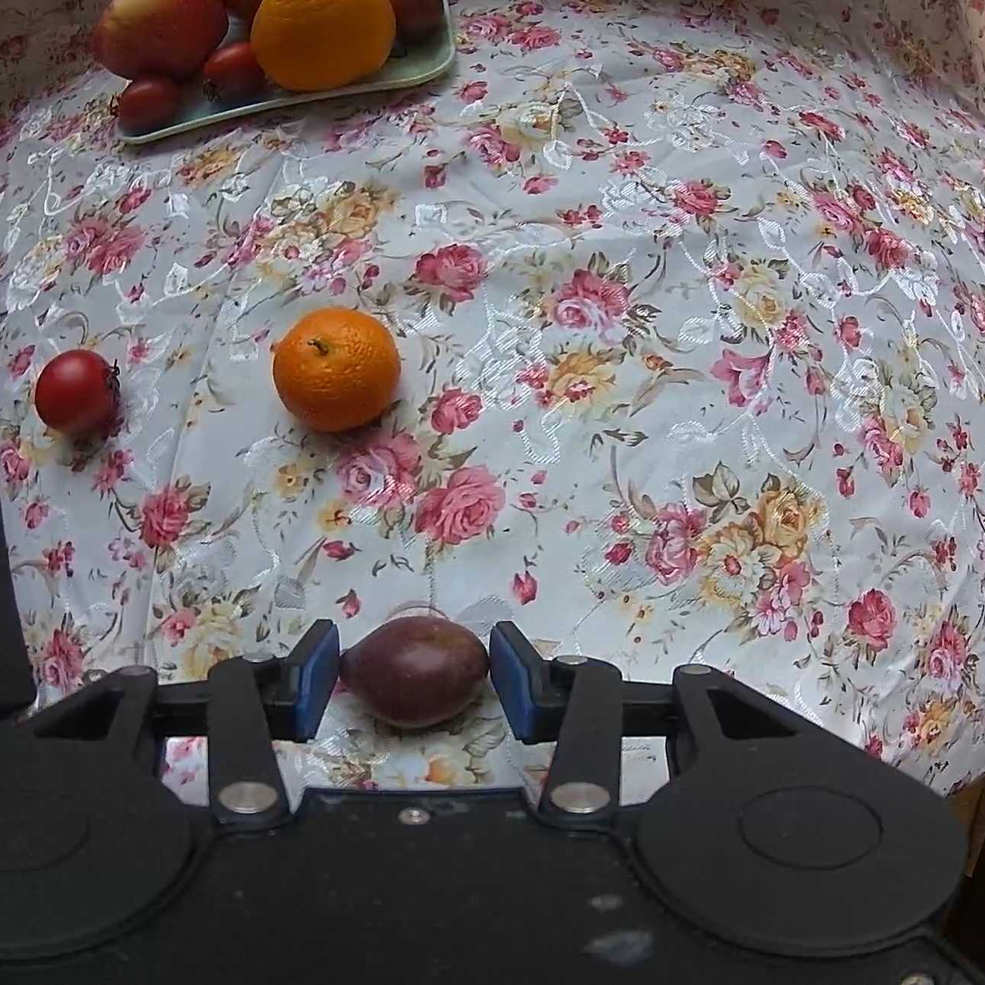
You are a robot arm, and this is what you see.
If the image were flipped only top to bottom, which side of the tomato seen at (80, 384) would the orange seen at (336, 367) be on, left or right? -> right
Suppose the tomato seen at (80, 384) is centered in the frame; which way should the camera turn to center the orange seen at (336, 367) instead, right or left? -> right
